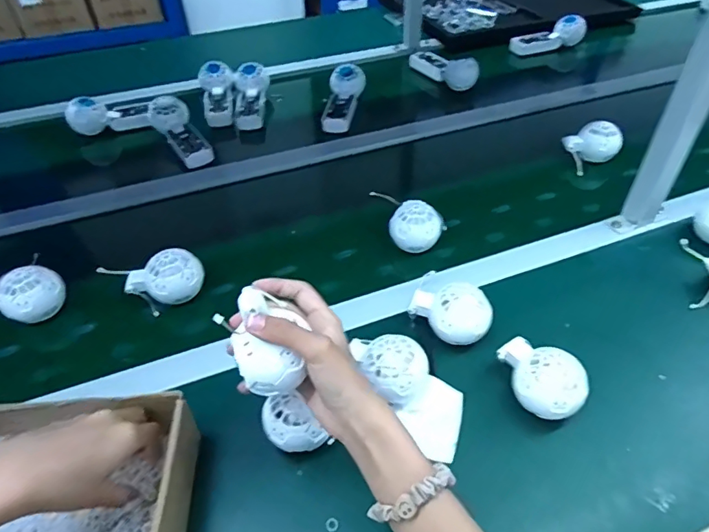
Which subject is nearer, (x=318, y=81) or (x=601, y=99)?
(x=601, y=99)

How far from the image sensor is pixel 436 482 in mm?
340

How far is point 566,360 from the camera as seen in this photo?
45.4 cm

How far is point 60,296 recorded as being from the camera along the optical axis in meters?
0.580

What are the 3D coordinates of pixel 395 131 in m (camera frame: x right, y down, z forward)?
(0.077, -0.253, 0.917)

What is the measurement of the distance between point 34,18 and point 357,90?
77.28 inches

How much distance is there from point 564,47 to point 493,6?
0.823ft

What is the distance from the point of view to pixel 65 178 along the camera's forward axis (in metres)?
0.977

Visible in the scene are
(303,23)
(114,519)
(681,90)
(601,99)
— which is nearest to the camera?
(114,519)

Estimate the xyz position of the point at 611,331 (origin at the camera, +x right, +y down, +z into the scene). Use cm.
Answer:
(27.6, 7.0, 52.8)

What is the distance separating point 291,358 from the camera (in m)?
0.360

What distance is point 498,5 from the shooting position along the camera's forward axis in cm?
121.1

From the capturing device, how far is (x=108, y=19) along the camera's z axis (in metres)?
2.133

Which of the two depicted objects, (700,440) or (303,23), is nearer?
(700,440)

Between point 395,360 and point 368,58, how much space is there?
82.4cm

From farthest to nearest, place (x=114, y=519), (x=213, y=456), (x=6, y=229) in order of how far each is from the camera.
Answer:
(x=6, y=229)
(x=213, y=456)
(x=114, y=519)

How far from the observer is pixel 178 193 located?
75.7cm

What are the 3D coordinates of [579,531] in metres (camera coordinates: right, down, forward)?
(0.183, 0.216, 0.406)

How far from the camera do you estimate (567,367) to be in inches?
17.77

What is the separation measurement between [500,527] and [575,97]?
776mm

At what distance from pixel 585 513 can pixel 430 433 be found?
141mm

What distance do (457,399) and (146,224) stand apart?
53.1 centimetres

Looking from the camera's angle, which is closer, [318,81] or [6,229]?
[6,229]
